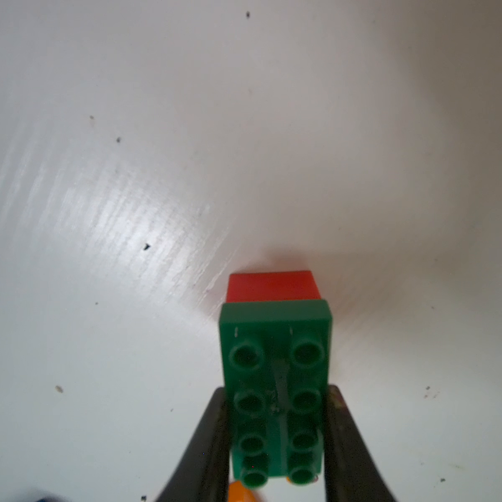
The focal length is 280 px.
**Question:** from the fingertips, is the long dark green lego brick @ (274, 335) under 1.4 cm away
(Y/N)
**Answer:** N.

